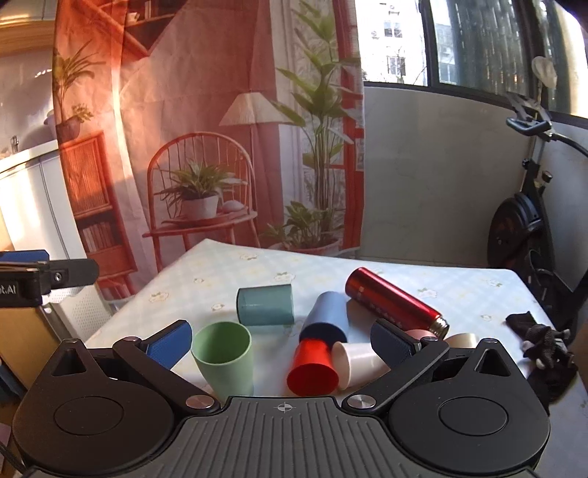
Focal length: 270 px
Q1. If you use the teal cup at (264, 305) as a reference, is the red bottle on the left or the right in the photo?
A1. Right

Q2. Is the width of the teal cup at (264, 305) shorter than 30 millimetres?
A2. No

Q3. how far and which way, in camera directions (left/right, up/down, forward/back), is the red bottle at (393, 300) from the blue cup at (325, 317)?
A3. Right by 126 millimetres, then up by 13 millimetres, then forward by 57 millimetres

